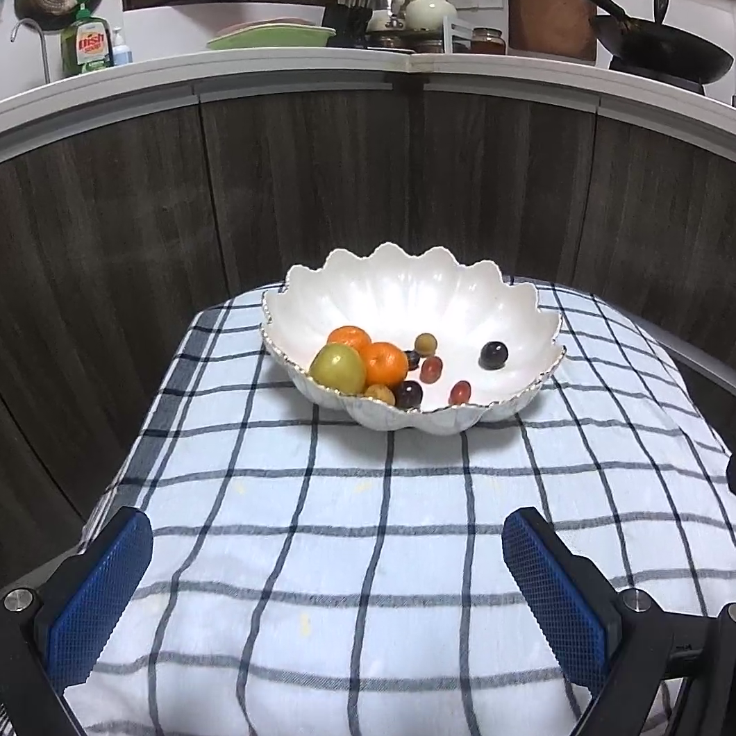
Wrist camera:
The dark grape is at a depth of 38.5 centimetres.
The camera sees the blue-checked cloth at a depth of 27.0 centimetres.
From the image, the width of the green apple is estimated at 4.3 centimetres.
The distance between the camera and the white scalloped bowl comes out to 48.0 centimetres.
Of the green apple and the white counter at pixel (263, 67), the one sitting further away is the white counter.
